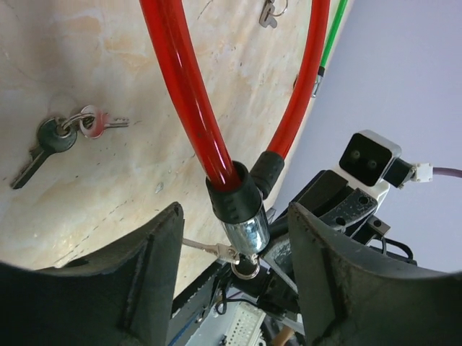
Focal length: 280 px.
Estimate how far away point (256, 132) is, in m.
0.364
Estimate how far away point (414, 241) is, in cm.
71.1
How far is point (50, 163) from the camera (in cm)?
11.5
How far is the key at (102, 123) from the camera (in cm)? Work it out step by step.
Actual span ≈ 1.2 cm
Edge pixels: (97, 137), (106, 113)
Span in pixels = √((106 - 97)² + (137 - 113)²) = 26 px
Distance = focal length · actual span / span in pixels = 280 · 1.2 / 26 = 12.9 cm
